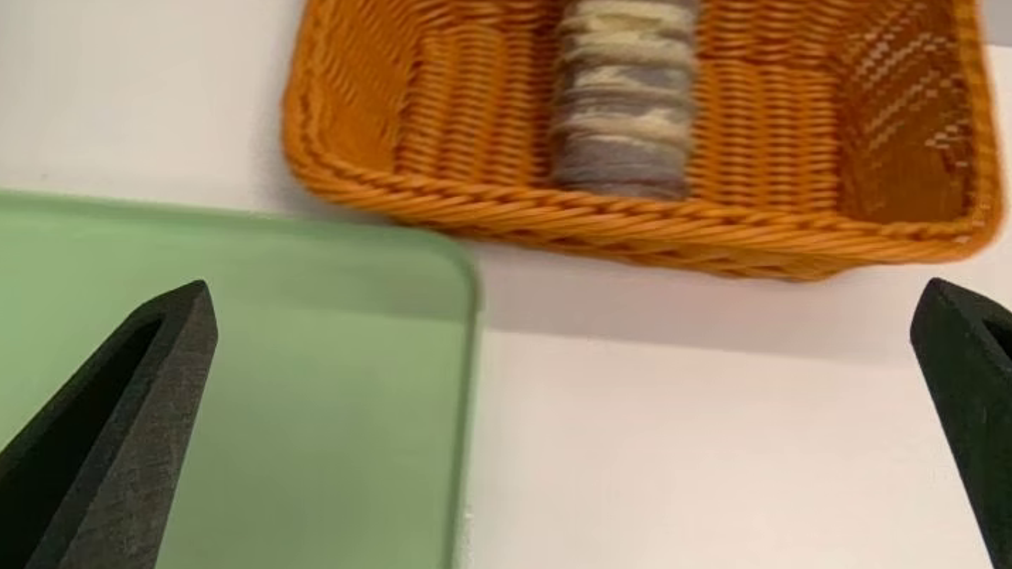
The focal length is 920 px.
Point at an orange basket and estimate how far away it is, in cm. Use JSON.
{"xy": [842, 169], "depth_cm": 45.8}
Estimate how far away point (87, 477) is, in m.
0.084
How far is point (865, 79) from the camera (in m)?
0.459
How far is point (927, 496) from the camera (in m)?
0.408
